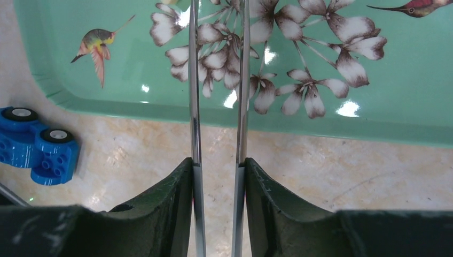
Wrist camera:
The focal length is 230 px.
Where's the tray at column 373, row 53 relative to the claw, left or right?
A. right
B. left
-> A. right
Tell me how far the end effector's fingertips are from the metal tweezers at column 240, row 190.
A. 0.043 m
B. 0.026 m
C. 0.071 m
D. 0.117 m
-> B. 0.026 m
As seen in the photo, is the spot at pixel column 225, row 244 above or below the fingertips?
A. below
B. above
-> A. below
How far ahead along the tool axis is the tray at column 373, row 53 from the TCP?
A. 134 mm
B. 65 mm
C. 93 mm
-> B. 65 mm
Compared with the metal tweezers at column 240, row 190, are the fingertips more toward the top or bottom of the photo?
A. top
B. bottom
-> A. top
